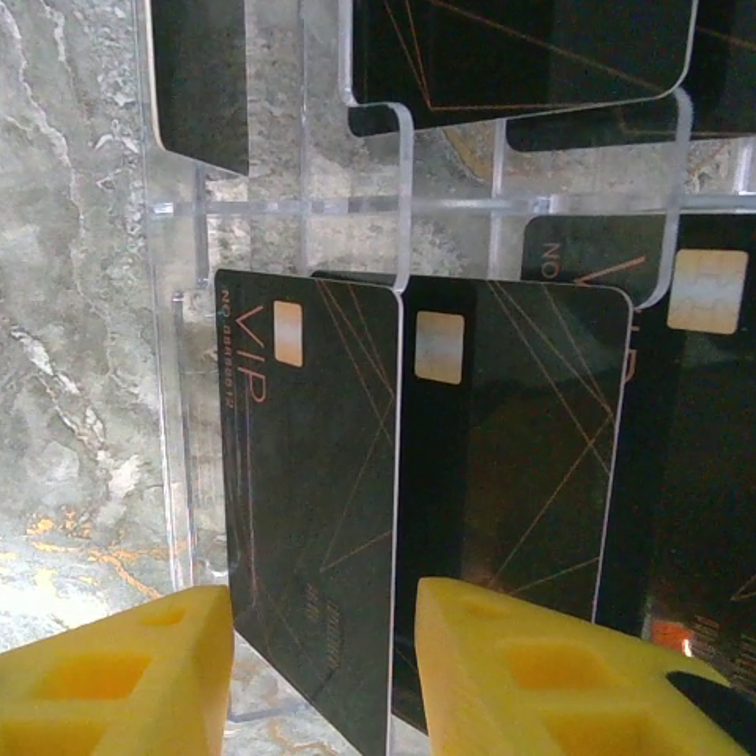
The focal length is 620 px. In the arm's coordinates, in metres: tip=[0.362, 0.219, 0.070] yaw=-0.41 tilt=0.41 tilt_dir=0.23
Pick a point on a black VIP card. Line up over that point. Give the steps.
Black VIP card: at (307, 345)
Spot straight below the gripper: (278, 536)
Error right in the picture ≈ 0.004 m
Error up in the picture ≈ 0.038 m
Picture right, in the arm's axes = (cos(yaw), sin(yaw)) = (cos(-0.41), sin(-0.41)) = (0.917, -0.399)
Picture up, in the arm's axes = (-sin(yaw), cos(yaw)) = (0.399, 0.917)
Move = error right * picture right + error up * picture up = 0.004 * (0.917, -0.399) + 0.038 * (0.399, 0.917) = (0.019, 0.033) m
Goal = tip + move = (0.362, 0.219) + (0.019, 0.033) = (0.381, 0.252) m
Length of the move = sqrt(0.019^2 + 0.033^2) = 0.038 m
Lined up to begin with (within 0.02 m)? 0.038 >= 0.02, so no
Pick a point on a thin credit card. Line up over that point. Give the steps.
Thin credit card: at (185, 55)
Spot straight below the gripper: (278, 536)
Error right in the picture ≈ -0.015 m
Error up in the picture ≈ 0.080 m
Picture right, in the arm's axes = (cos(yaw), sin(yaw)) = (cos(-0.41), sin(-0.41)) = (0.917, -0.399)
Picture up, in the arm's axes = (-sin(yaw), cos(yaw)) = (0.399, 0.917)
Move = error right * picture right + error up * picture up = -0.015 * (0.917, -0.399) + 0.080 * (0.399, 0.917) = (0.018, 0.079) m
Goal = tip + move = (0.362, 0.219) + (0.018, 0.079) = (0.380, 0.298) m
Length of the move = sqrt(0.018^2 + 0.079^2) = 0.081 m
Lined up to begin with (within 0.02 m)? 0.081 >= 0.02, so no
